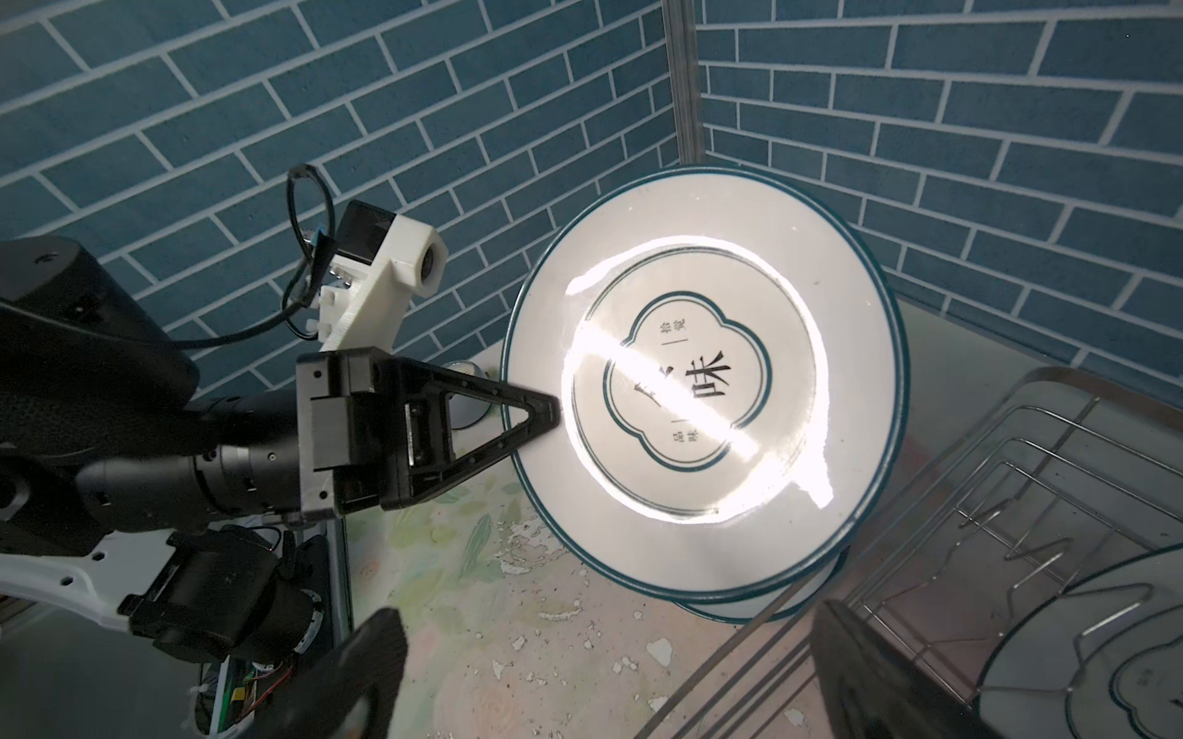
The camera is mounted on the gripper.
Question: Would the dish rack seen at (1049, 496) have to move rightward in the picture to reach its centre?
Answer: no

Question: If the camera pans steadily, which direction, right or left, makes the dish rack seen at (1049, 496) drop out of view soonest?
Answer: left

